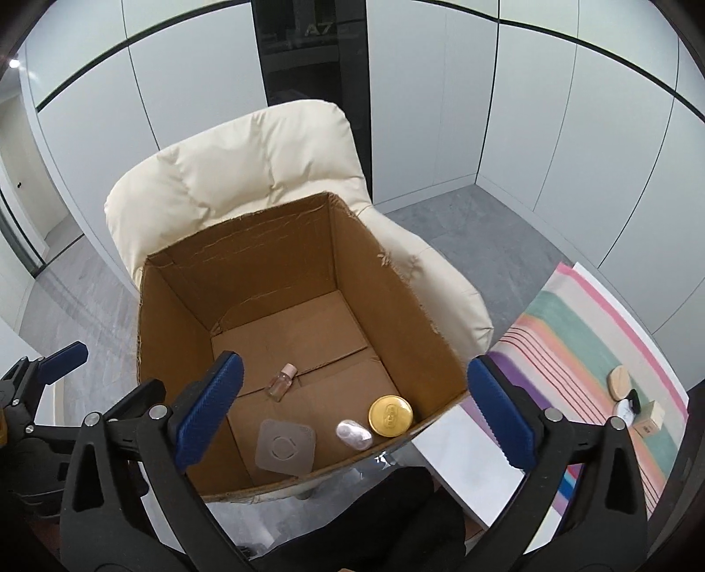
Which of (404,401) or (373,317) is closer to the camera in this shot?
(404,401)

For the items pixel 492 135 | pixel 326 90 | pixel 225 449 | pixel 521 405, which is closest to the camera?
pixel 521 405

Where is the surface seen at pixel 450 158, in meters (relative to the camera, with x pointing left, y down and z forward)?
(-0.504, -0.624, 1.262)

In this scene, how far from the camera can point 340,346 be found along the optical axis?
1.438ft

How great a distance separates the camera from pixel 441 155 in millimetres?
1222

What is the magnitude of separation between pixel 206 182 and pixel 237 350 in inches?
12.30

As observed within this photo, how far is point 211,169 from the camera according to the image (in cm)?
42.5

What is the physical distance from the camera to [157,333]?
0.842ft

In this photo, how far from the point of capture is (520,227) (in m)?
1.23

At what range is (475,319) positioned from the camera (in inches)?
14.01

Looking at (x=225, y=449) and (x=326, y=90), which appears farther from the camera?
(x=326, y=90)

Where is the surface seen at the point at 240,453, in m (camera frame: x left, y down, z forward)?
(0.170, 0.264, 0.319)

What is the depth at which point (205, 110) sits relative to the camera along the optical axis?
2.041 ft

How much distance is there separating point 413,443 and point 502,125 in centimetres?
148.3

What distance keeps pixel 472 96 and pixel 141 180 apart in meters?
1.38

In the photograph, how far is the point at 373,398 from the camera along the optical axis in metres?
0.38

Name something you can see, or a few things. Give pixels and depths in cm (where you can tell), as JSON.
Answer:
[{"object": "striped cloth", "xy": [568, 325], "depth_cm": 38.5}, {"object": "open cardboard box", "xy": [185, 308], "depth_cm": 37.1}, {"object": "round wooden disc", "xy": [618, 378]}, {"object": "tabletop", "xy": [462, 475], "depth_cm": 26.6}, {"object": "small wooden block", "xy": [652, 418]}, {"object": "cream padded chair", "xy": [273, 163], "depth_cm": 47.8}]

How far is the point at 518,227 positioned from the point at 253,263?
135.4 centimetres
